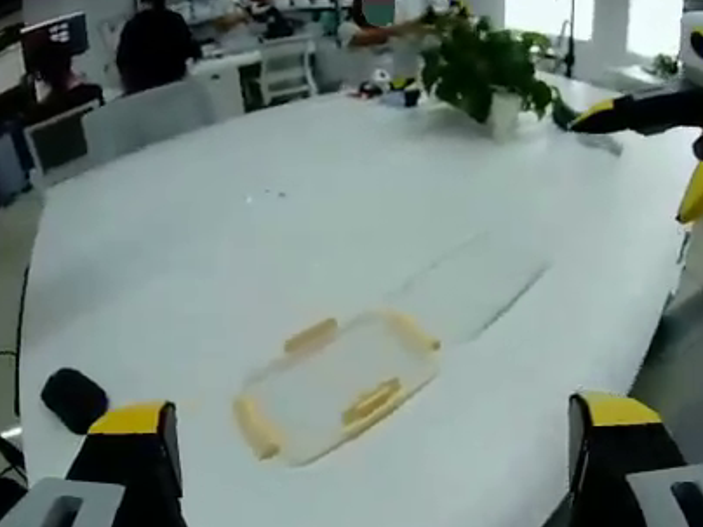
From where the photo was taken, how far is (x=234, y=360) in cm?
36.3

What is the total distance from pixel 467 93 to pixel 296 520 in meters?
0.874

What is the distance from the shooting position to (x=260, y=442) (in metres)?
0.290

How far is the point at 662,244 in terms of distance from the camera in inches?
17.73

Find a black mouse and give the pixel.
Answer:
(73,397)

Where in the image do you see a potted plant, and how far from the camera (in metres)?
(491,72), 0.712 metres

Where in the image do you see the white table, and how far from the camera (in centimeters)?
(296, 213), 58.5 centimeters

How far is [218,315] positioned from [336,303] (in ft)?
0.466

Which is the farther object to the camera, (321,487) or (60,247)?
(60,247)

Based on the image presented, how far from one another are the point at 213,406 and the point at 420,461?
19.6 cm

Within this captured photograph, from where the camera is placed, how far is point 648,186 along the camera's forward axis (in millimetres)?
607

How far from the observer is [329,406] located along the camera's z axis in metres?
0.320

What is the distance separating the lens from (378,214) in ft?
1.850

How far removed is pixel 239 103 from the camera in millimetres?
2643

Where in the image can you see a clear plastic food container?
(340,385)

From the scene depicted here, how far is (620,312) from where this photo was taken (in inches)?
14.25

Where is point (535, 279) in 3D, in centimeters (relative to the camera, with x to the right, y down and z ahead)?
(23.1, 2.3, 42.6)

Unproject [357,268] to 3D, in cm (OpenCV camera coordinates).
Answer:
(0.8, 0.7, 46.8)

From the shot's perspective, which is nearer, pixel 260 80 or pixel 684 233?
pixel 684 233

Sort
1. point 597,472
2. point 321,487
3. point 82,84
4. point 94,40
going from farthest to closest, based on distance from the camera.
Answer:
1. point 94,40
2. point 82,84
3. point 321,487
4. point 597,472

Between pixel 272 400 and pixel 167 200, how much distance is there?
0.502m
